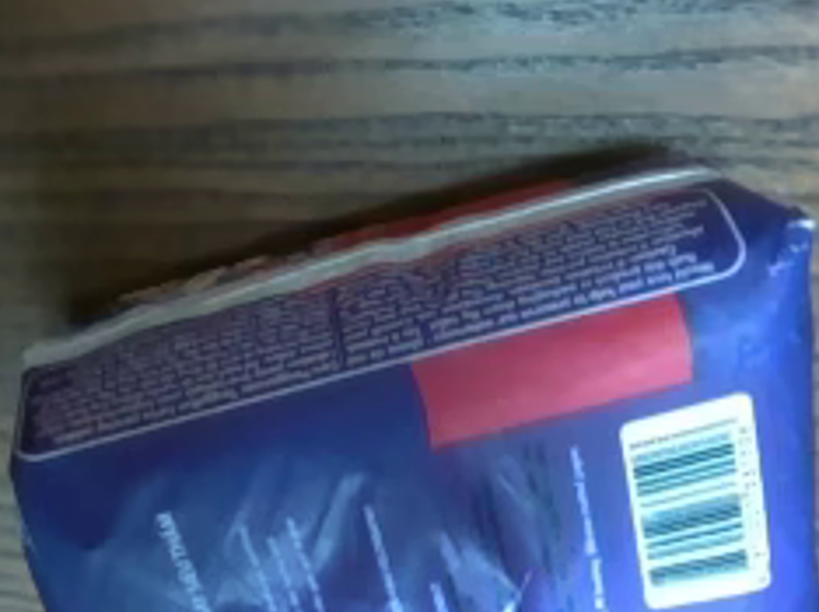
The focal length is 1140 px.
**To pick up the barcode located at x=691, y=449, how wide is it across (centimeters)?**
1.8 cm

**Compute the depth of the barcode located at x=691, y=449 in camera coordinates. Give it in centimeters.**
16.0 cm

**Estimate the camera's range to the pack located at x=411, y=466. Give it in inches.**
6.3 in

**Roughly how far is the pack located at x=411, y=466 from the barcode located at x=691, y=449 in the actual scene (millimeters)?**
39 mm

